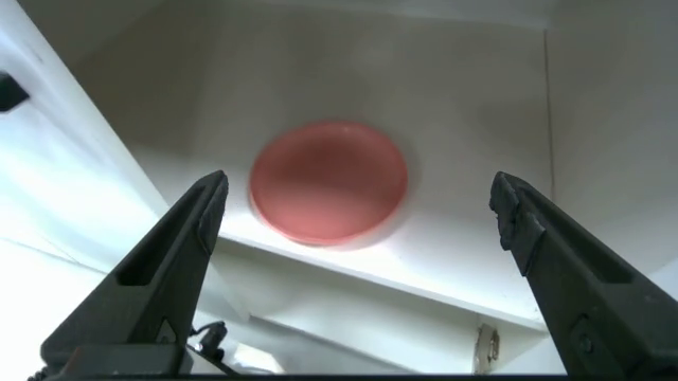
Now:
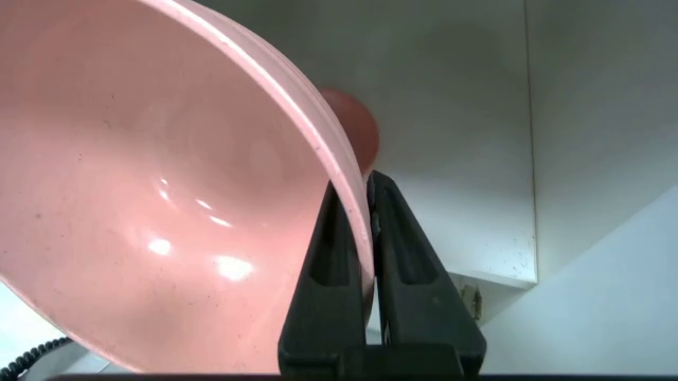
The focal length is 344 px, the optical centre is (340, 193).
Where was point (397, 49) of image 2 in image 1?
[426, 93]
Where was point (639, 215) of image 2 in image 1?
[665, 270]
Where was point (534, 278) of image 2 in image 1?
hidden
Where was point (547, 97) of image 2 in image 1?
[570, 147]
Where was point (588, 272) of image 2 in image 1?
hidden
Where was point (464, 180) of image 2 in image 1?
[490, 222]
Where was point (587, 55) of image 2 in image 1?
[610, 112]
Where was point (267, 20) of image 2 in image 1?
[304, 61]
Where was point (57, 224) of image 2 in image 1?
hidden
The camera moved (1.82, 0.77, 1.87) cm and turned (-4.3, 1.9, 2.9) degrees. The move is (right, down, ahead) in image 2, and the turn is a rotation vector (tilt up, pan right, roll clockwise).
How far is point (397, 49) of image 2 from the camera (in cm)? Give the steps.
In image 1: (426, 93)
Lens distortion: small
Without the rotation = (426, 93) rotated by (4.3, -1.9, -2.9) degrees = (410, 61)
Shift in x = 410 - 397 = 13 px
Pixels from centre = 410 - 340 = 70 px
Depth = (focal length * move right - pixels from centre * move ahead) / shift = (344 * 1.82 - 70 * 1.87) / 13 = (626.08 - 130.9) / 13 = 495.18 / 13 = 38.1 cm
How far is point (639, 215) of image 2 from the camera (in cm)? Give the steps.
In image 1: (665, 270)
Lens distortion: small
Without the rotation = (665, 270) rotated by (4.3, -1.9, -2.9) degrees = (643, 226)
Shift in y = 226 - 215 = 11 px
Pixels from centre = 226 - 193 = 33 px
Depth = (focal length * move down - pixels from centre * move ahead) / shift = (344 * 0.77 - 33 * 1.87) / 11 = (264.88 - 61.71) / 11 = 203.17 / 11 = 18.5 cm
